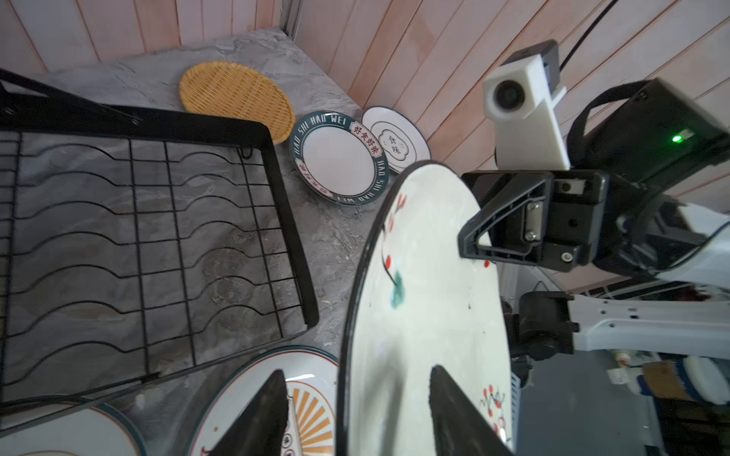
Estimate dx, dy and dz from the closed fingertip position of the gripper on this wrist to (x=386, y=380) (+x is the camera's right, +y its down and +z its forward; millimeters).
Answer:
(11, 0, 1)

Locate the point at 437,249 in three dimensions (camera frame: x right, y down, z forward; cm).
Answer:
(4.4, 0.8, 14.2)

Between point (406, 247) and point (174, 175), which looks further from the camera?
point (174, 175)

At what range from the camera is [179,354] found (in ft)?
0.906

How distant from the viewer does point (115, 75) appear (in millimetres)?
374

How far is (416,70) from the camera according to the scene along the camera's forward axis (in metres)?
0.593

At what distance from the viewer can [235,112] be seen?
0.435 metres

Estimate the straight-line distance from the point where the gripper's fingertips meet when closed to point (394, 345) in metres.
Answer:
0.020

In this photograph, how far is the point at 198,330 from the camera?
293 millimetres

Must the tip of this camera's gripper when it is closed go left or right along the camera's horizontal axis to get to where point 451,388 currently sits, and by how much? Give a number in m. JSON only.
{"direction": "right", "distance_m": 0.030}

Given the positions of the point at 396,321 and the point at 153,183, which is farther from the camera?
the point at 153,183

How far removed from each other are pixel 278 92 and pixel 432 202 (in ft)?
1.539

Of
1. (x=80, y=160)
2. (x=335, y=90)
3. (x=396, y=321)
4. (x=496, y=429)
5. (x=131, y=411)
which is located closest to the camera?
(x=396, y=321)

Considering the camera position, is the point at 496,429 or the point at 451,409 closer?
the point at 451,409

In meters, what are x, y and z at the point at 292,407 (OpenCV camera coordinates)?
(-0.076, 0.189, 0.301)

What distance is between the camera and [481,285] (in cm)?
19.2

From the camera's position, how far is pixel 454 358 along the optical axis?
0.486ft

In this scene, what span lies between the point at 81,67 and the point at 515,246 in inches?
22.88

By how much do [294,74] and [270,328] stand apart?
0.506 metres

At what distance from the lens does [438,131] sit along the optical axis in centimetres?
64.8

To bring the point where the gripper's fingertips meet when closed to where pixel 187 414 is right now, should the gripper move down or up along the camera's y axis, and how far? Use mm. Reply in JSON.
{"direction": "down", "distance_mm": 119}

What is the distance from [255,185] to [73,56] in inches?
11.65

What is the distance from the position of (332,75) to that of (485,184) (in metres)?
0.634

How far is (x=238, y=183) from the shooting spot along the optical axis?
392mm

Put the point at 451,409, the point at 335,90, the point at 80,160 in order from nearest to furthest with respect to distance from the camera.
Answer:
the point at 451,409 < the point at 80,160 < the point at 335,90

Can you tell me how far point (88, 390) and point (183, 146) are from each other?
0.290 metres

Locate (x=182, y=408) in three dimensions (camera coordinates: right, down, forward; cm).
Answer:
(-17.8, 16.4, 26.0)
